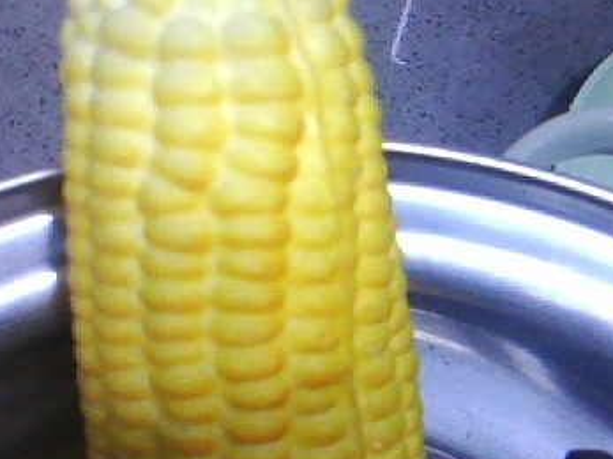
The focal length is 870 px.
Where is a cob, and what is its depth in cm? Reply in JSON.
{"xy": [246, 362], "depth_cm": 10.1}
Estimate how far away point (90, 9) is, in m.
0.101
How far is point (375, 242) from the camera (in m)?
0.106
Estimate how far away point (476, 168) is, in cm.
14.5
